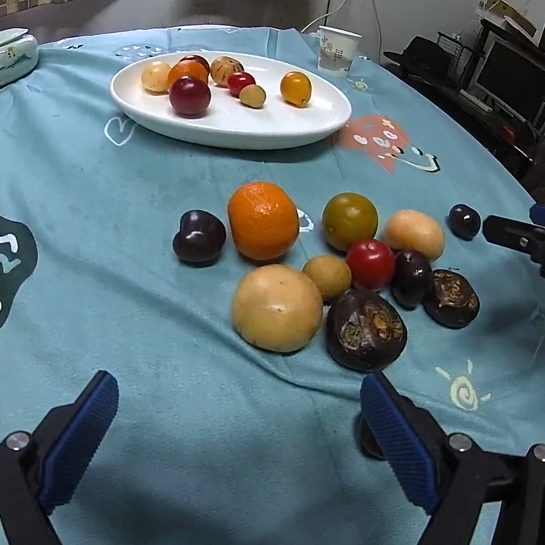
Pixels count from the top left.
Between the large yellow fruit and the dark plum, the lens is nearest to the large yellow fruit.
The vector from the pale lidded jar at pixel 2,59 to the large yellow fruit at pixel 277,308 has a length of 563 millimetres.
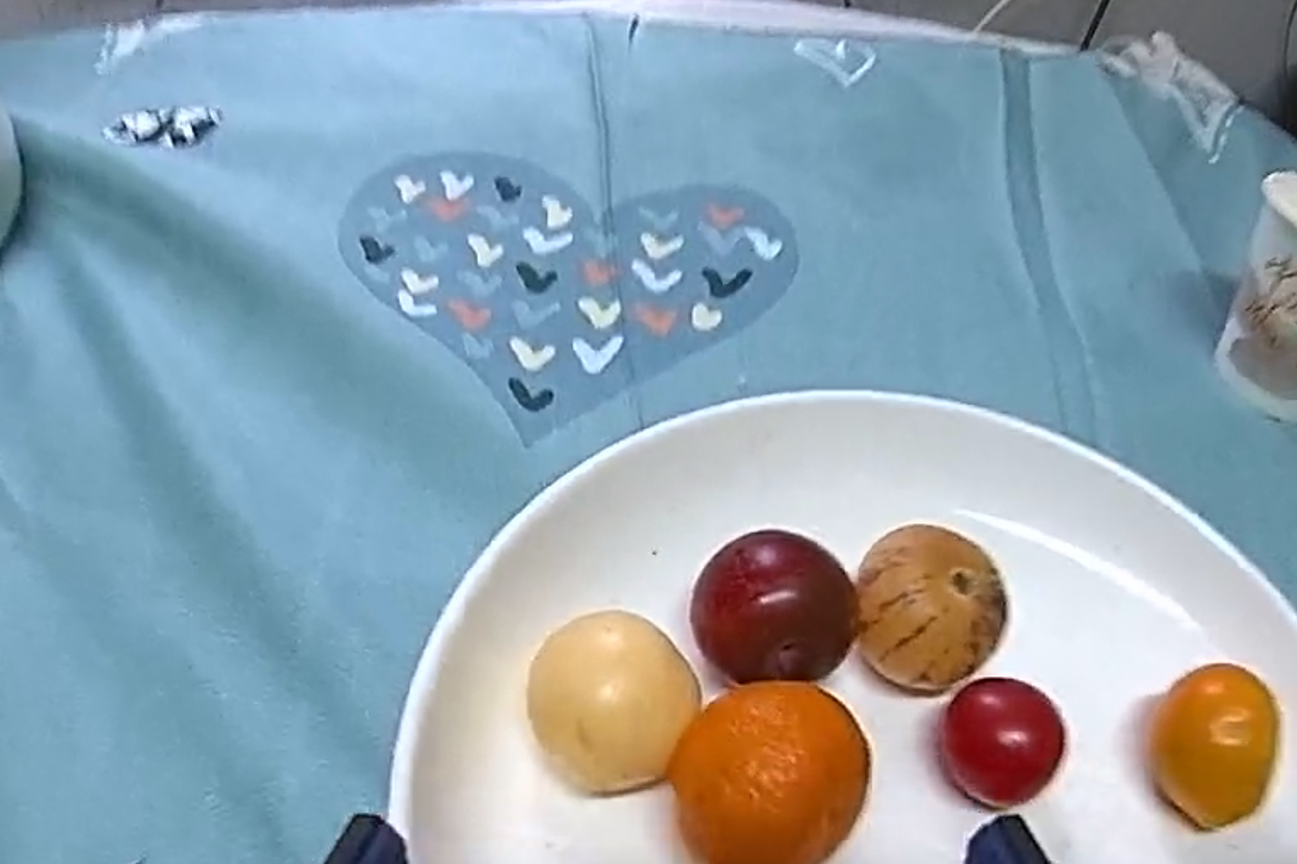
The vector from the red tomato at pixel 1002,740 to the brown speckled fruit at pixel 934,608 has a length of 36 millimetres.
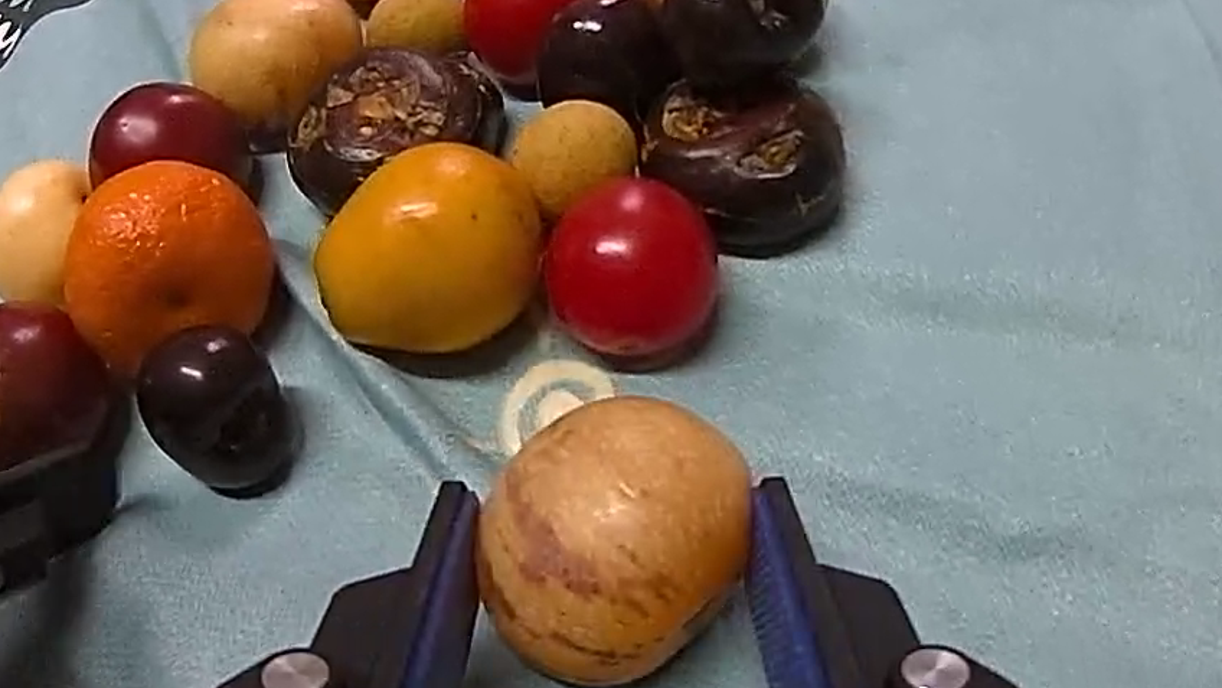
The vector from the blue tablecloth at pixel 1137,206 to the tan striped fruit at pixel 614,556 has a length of 135 millimetres.
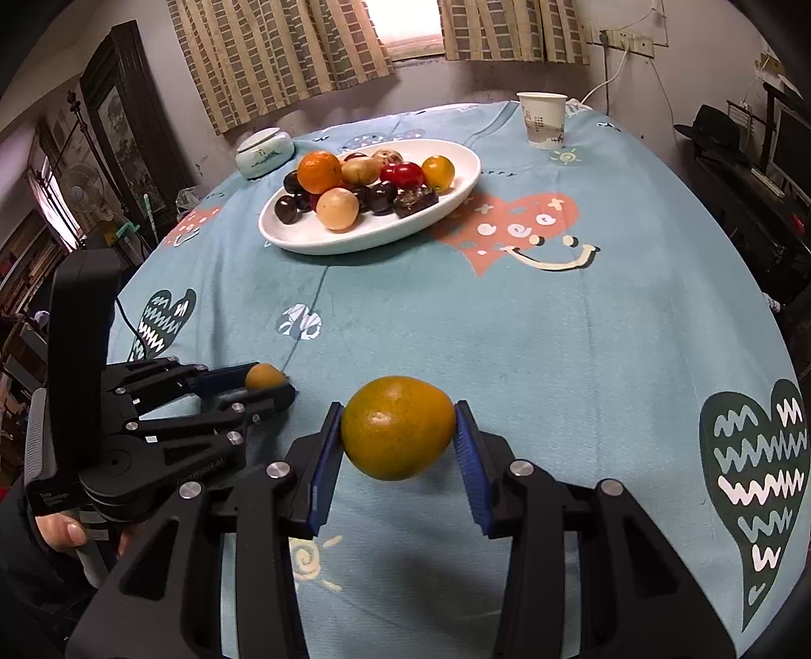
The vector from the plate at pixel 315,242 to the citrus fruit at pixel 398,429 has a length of 196 millimetres.
